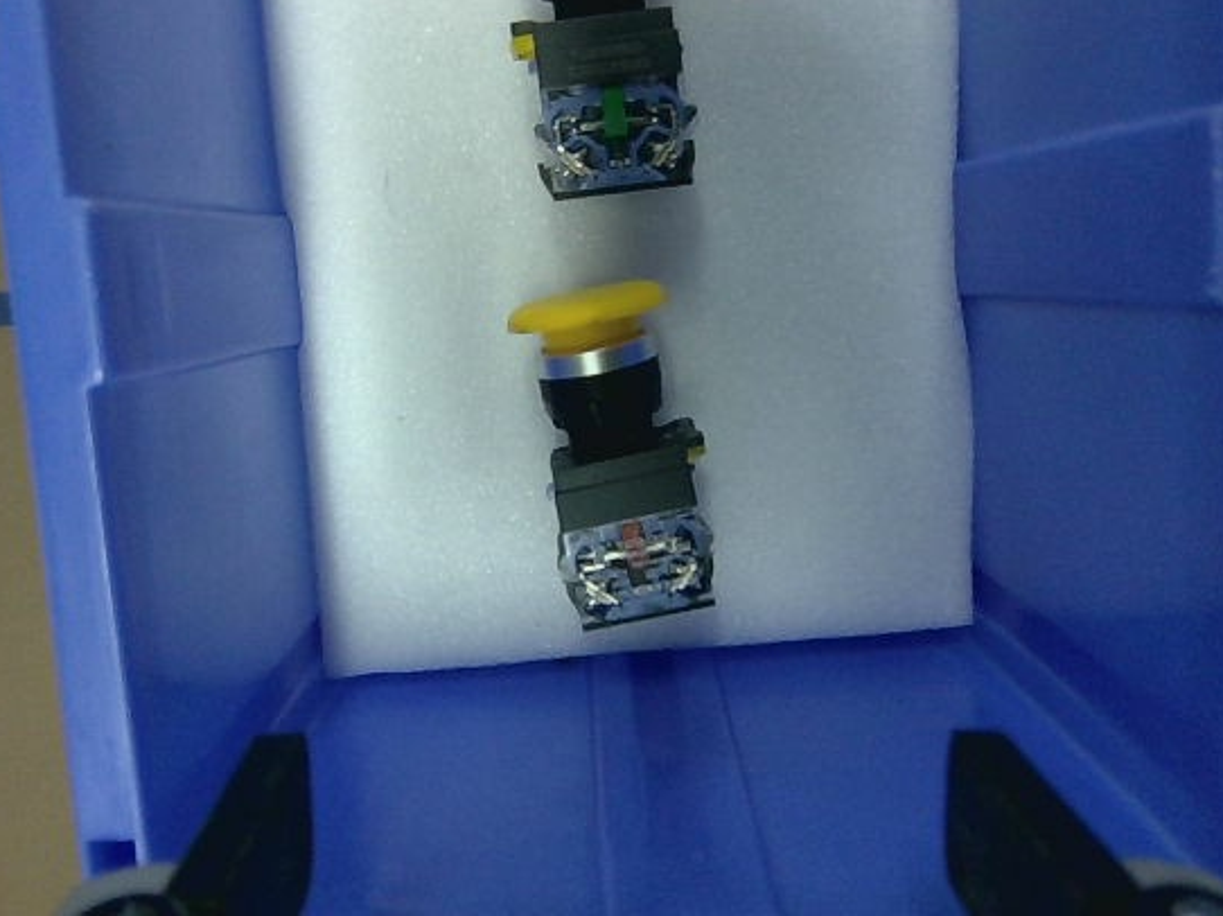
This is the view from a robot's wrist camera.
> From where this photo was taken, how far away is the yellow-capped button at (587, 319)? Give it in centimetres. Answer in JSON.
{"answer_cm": 24.4}
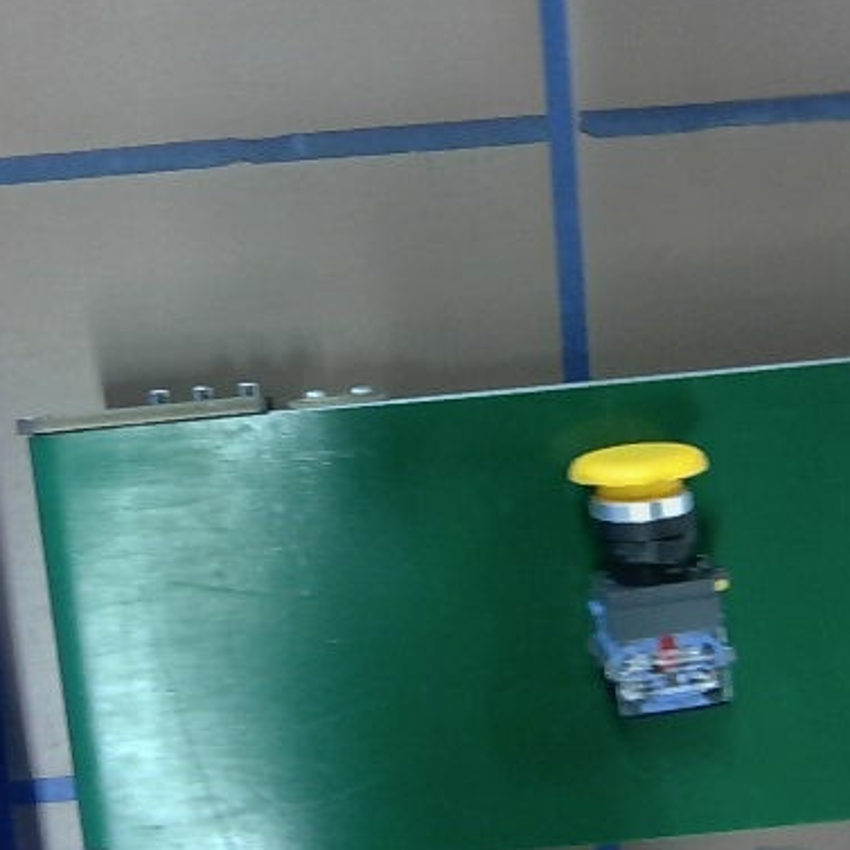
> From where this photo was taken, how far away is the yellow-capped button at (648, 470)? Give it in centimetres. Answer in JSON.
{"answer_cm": 31.8}
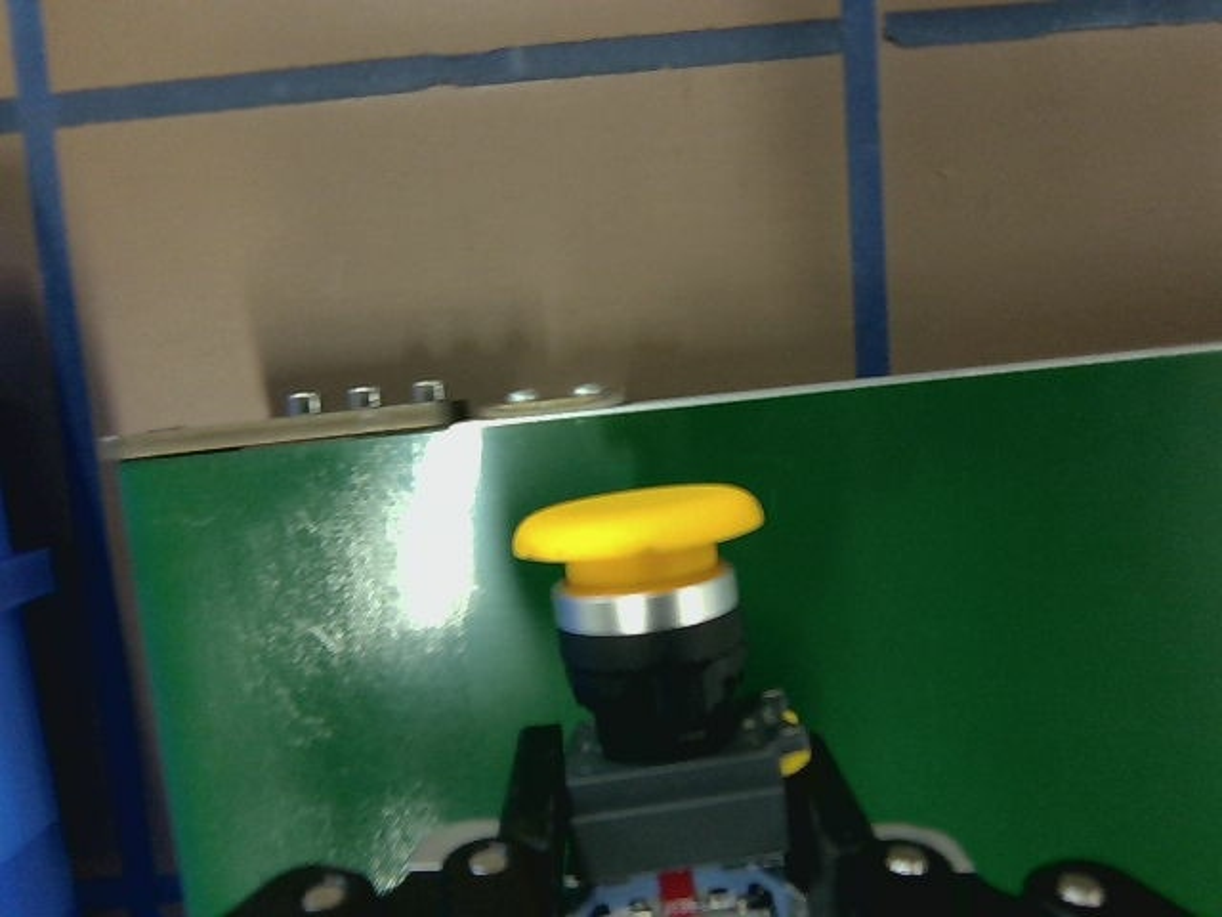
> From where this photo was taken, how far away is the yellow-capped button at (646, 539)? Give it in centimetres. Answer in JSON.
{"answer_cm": 13.3}
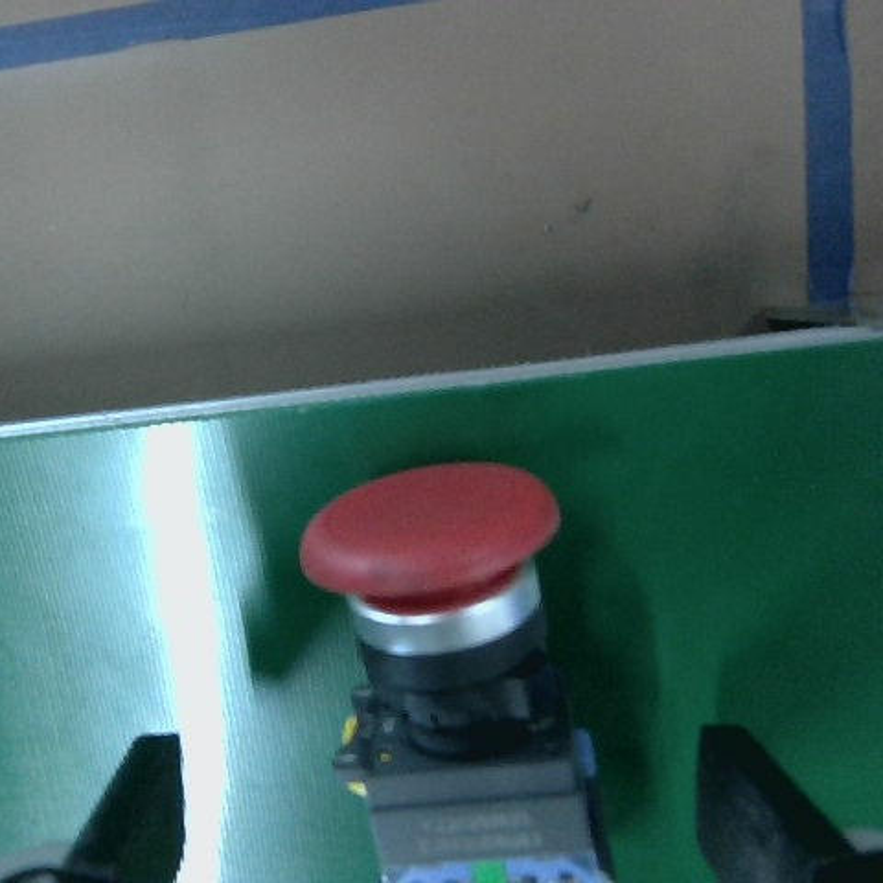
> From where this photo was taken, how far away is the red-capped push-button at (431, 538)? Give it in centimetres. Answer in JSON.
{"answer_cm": 13.0}
